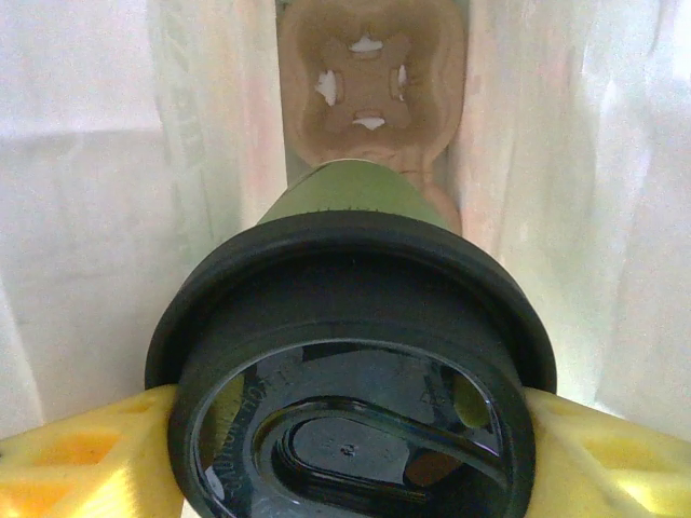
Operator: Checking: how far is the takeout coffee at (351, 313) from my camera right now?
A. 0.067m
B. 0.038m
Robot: A.
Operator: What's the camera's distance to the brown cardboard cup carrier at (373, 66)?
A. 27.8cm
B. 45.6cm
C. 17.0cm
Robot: A.
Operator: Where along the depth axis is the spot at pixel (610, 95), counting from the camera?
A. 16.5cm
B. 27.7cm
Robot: B.
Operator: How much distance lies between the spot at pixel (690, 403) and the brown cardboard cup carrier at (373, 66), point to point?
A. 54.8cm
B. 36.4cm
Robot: B.
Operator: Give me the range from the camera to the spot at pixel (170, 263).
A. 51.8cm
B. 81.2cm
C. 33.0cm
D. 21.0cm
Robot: C.
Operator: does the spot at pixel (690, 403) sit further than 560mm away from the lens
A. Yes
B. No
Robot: B.
